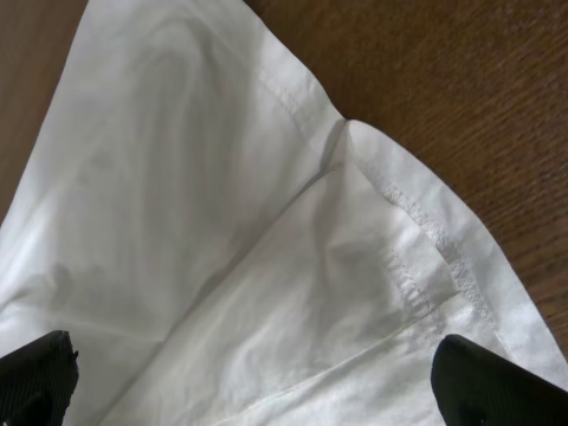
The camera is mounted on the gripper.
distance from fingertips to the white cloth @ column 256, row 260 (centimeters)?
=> 10.4 cm from the fingertips.
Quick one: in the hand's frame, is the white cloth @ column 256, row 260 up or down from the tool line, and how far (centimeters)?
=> Move 3.4 cm down.
